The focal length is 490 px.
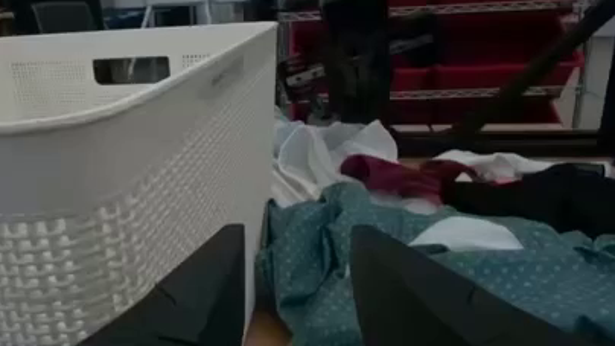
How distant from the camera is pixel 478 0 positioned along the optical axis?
1.95 meters

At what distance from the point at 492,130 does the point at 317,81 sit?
1.149 feet

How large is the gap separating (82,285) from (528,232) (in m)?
0.32

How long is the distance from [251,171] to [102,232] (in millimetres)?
207

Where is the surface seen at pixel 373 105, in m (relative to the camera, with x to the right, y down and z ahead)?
(0.091, -0.095, 0.707)

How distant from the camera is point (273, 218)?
1.369 feet

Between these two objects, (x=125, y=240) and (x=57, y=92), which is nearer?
(x=125, y=240)

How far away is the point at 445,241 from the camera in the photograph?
0.35 metres

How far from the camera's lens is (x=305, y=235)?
393 mm

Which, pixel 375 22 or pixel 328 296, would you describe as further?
pixel 375 22

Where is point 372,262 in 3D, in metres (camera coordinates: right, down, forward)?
(0.012, 0.017, 0.095)

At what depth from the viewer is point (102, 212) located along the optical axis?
0.413ft

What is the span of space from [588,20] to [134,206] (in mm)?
712

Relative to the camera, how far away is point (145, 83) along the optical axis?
0.46 meters

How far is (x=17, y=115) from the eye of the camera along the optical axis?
0.48 meters

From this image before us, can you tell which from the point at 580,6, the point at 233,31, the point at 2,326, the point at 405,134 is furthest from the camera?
the point at 580,6

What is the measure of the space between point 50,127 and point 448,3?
6.753ft

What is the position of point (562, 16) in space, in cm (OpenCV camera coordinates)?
(98.8, -61.2, 200.0)

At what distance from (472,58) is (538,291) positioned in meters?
1.99

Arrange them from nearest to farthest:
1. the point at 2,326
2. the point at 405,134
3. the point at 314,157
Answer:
the point at 2,326 → the point at 314,157 → the point at 405,134

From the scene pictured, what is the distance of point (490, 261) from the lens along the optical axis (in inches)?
12.64

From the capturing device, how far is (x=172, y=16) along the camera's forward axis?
3.27 metres

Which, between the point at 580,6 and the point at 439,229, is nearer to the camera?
the point at 439,229
